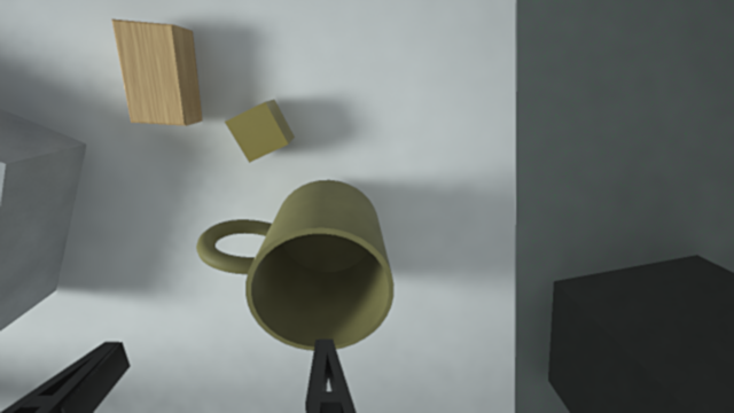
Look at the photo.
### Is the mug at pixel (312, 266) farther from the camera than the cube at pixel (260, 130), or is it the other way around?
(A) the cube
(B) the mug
B

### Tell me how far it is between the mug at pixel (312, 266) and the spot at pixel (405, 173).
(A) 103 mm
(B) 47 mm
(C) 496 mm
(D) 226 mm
A

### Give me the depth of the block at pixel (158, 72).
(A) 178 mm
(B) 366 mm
A

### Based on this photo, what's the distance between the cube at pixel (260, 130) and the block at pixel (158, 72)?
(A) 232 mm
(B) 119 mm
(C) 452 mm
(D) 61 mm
D

